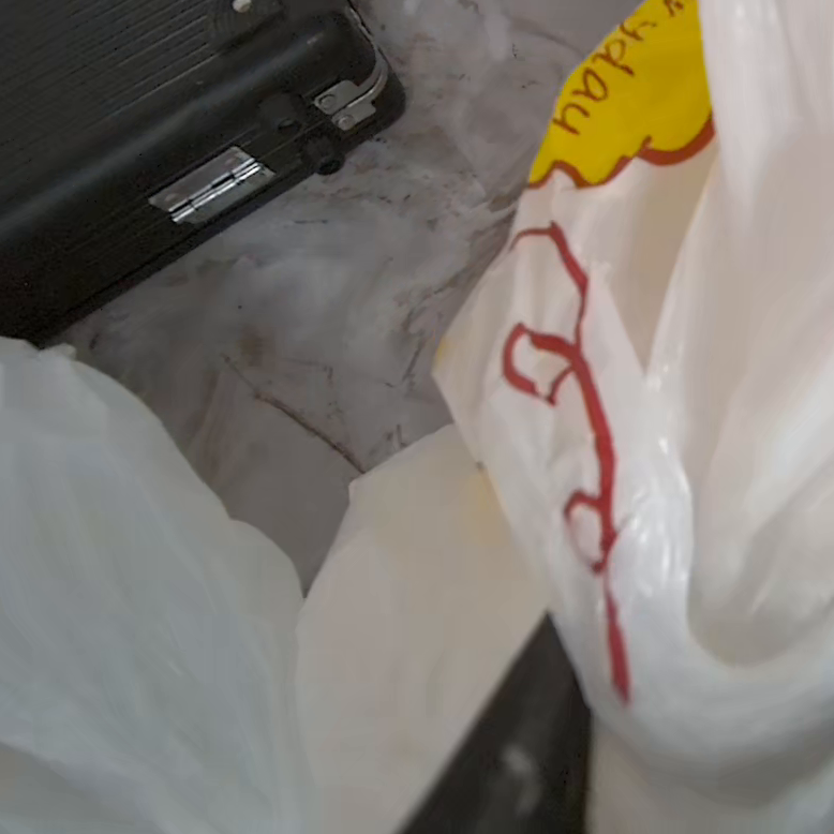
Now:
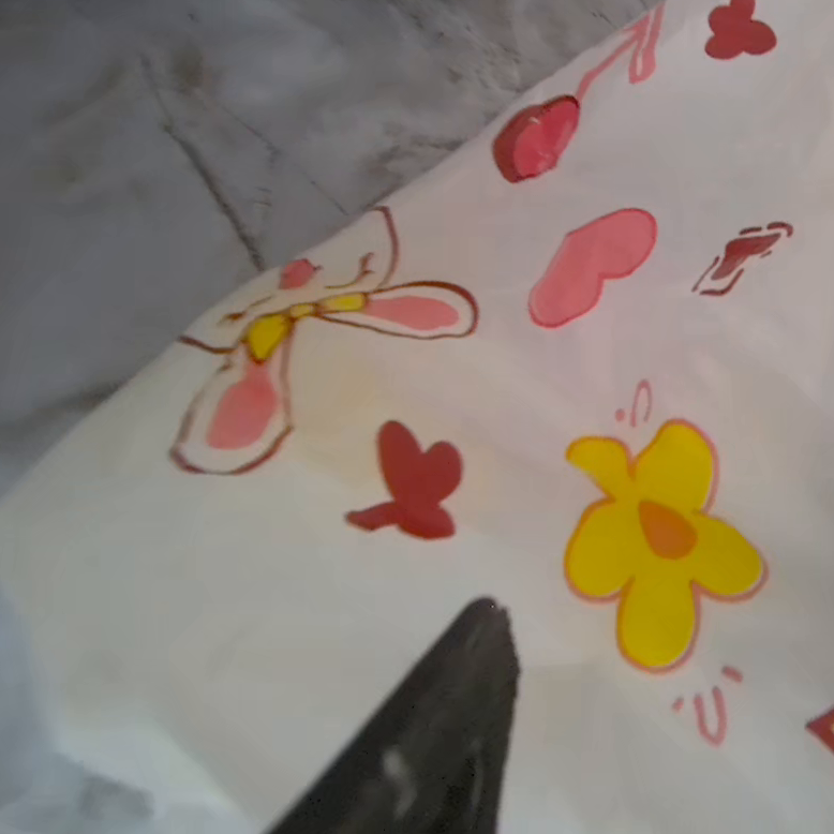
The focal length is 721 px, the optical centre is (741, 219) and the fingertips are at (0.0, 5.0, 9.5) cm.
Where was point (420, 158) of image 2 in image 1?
[432, 307]
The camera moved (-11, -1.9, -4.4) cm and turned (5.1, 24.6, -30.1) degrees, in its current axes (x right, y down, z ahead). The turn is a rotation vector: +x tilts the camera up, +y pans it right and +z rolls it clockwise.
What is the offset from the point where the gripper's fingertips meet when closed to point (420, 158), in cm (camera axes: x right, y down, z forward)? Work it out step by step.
Match in image 1: (432, 307)
Lens distortion: small
Corrected for the turn = (432, 307) rotated by (-5.1, -24.6, 30.1) degrees = (-66, 83)
Disparity in x = -66 − 420 = -486 px
Pixels from centre = -66 − 741 = -807 px
Depth = (focal length × move right − pixels from centre × move ahead) / disparity = (721 × (-11) − (-807) × (-4.4)) / (-486) = (-7931 − 3550.8) / (-486) = -11481.8 / (-486) = 23.6 cm
Right of the camera = (x − centre x) × depth / focal length = (420 − 741) × 23.6 / 721 = -10.5 cm
Down from the camera = (y − centre y) × depth / focal length = (158 − 219) × 23.6 / 721 = -2.0 cm
From the fingertips = (right, down, depth) − fingertips = (-10.5, -2.0, 23.6) − (0.0, 5.0, 9.5) = (-10.5, -7.0, 14.1) cm
Is that point where the fingertips would close? no
